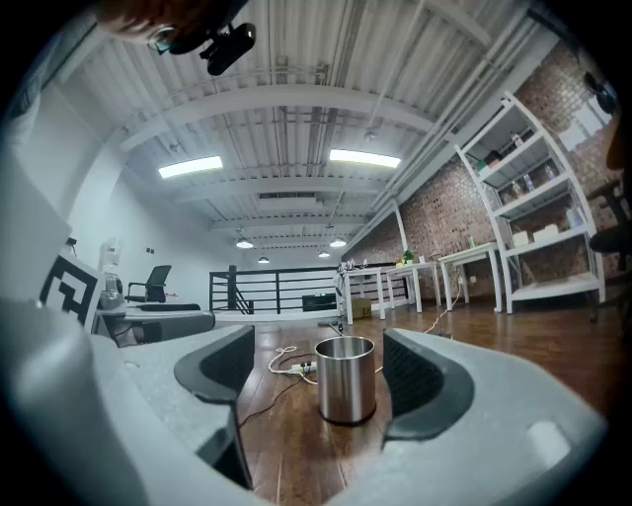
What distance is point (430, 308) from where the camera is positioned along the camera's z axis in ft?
6.396

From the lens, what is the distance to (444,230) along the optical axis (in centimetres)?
217.2

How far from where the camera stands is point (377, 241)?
15.071 ft

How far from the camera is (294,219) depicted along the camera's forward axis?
15.358ft

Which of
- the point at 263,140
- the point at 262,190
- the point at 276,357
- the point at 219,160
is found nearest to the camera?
the point at 276,357

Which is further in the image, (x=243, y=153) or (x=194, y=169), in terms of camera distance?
(x=243, y=153)

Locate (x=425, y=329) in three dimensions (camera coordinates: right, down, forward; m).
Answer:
(1.058, 0.763, 1.191)

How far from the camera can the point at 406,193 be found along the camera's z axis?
10.115ft

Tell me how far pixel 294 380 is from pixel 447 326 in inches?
56.70

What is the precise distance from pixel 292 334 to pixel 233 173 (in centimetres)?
319.9

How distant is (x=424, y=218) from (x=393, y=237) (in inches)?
45.67

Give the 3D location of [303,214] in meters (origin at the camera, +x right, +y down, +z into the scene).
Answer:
(-0.486, -1.235, 4.713)

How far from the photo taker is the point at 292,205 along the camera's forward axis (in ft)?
11.551

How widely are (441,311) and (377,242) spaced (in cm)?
320.3

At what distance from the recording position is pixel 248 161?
2448mm

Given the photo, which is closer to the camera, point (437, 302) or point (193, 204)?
point (437, 302)

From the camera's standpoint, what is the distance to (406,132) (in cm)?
198.0
